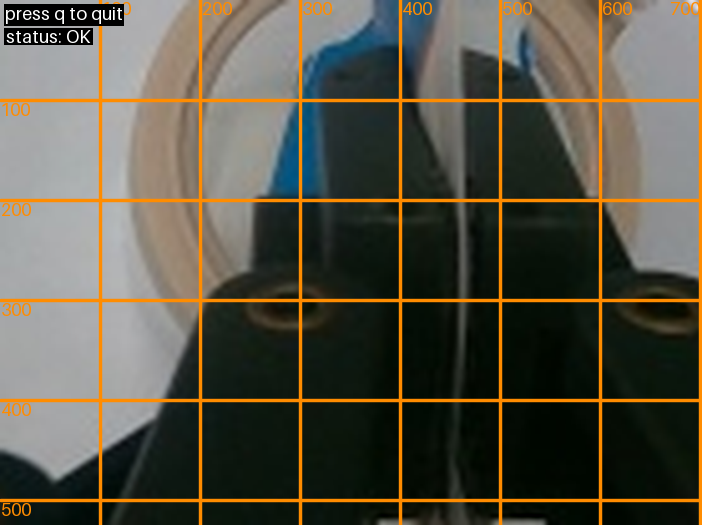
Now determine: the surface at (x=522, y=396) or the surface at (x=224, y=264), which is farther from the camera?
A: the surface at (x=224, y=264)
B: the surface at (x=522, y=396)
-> A
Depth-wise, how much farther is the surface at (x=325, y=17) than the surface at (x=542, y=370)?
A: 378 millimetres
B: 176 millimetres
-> B
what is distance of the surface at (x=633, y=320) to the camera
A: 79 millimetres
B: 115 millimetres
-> A
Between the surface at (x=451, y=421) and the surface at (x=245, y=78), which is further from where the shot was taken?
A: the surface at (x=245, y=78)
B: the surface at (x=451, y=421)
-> A
